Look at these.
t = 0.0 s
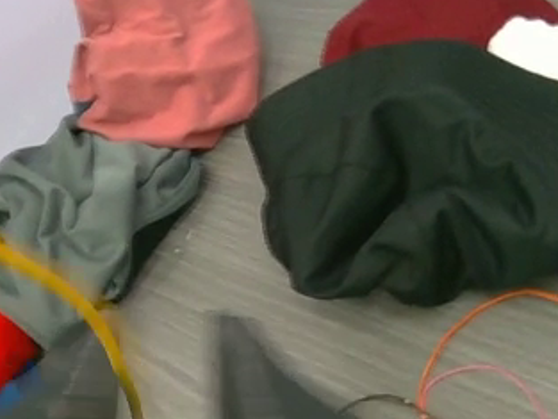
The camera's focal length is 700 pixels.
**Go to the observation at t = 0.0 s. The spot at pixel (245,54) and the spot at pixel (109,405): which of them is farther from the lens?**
The spot at pixel (245,54)

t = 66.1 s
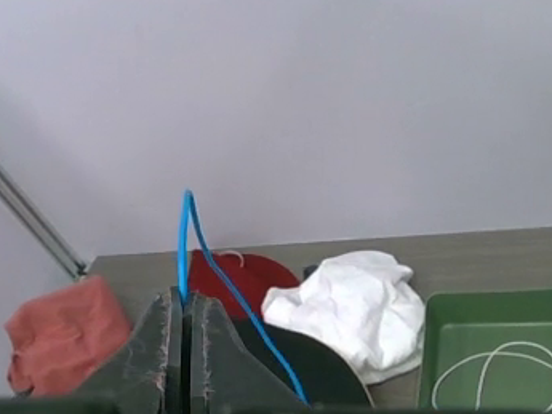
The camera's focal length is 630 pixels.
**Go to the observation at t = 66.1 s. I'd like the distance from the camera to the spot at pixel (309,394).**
~26.4 inches

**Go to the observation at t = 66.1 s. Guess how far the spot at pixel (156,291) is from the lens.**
~38.6 inches

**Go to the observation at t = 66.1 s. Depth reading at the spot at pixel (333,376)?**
~26.6 inches

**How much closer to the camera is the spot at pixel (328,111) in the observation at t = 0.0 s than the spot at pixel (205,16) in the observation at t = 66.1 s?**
8.0 inches

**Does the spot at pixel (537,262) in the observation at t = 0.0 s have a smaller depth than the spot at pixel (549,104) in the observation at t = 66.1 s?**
Yes

